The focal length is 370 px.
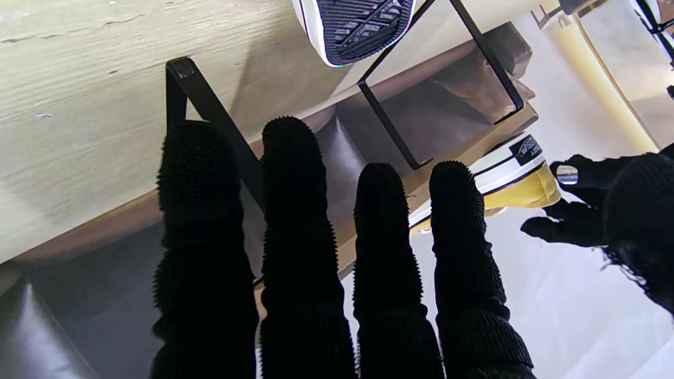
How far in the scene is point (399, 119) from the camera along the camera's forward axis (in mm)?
590

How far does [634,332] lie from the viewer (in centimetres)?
59.1

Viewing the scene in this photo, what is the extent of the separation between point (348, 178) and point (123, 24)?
0.391 meters

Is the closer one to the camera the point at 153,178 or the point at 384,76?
the point at 153,178

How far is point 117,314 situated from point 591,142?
851 mm

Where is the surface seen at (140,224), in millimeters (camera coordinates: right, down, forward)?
(-226, 40, 450)

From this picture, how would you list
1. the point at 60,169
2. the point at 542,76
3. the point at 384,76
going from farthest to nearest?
1. the point at 542,76
2. the point at 384,76
3. the point at 60,169

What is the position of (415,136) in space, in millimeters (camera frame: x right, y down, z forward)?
(130, -86, 592)

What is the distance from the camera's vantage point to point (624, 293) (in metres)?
0.611

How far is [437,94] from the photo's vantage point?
63.0cm

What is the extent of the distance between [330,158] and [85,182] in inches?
12.08

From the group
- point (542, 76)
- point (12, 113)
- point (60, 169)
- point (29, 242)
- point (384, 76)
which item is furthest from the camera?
point (542, 76)

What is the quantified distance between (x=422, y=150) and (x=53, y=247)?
19.00 inches

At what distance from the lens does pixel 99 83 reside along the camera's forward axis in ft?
0.705

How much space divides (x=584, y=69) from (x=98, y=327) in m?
0.992

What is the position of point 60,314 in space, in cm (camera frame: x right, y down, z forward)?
(-27.8, 12.6, 40.1)

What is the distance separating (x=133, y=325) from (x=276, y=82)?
302 mm

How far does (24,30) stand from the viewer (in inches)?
6.13

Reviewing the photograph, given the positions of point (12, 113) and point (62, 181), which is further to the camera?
point (62, 181)

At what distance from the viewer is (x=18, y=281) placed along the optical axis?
39.3cm

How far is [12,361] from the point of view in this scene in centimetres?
37.9

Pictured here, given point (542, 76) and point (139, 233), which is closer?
point (139, 233)

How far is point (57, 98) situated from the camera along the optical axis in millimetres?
207
